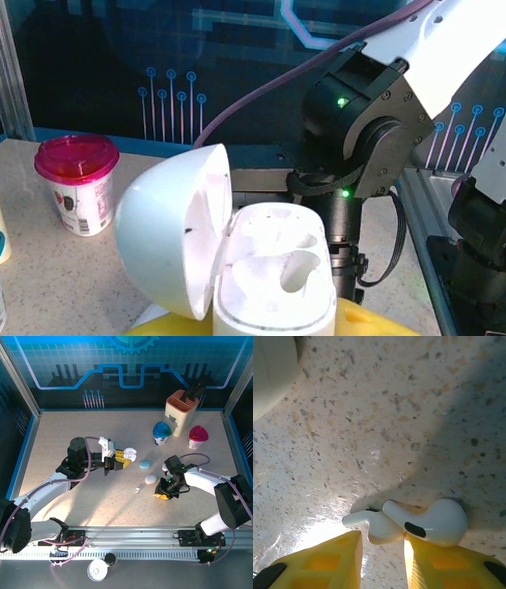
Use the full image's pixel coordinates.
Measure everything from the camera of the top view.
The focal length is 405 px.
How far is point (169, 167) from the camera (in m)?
0.074
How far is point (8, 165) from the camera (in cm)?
65.6
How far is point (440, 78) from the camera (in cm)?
26.4
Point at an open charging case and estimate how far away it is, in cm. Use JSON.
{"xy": [274, 313], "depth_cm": 6.0}
